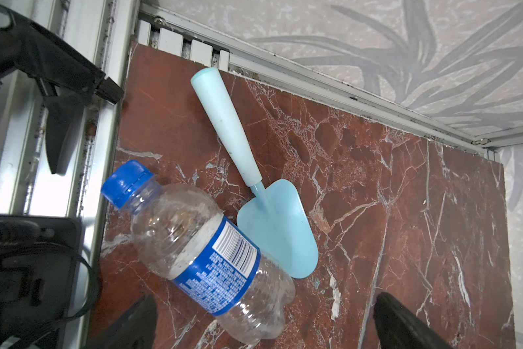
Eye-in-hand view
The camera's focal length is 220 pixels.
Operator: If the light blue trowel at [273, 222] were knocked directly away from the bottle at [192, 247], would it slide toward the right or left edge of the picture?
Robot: right
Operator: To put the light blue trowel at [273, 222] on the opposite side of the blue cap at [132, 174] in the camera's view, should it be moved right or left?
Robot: left
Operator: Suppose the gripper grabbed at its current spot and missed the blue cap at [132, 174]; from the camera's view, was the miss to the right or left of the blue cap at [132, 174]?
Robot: right
